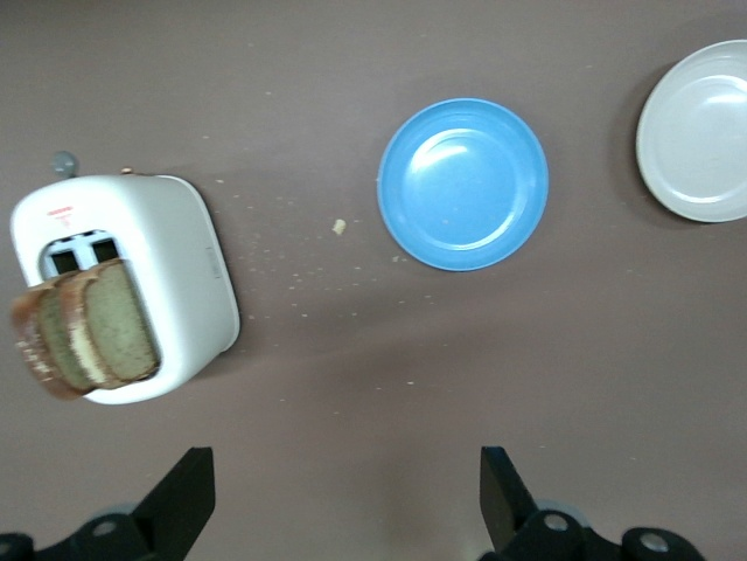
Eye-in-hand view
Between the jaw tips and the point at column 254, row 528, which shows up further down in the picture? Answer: the point at column 254, row 528
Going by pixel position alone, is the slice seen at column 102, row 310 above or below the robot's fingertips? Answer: above
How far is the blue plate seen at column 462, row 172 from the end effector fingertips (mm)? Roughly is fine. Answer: 441
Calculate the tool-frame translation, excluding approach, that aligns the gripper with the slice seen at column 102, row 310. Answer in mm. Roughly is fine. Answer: left: 224 / up: 22
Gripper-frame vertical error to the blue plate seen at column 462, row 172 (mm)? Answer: up: 164
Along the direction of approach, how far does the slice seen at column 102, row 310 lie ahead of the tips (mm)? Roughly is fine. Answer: 220
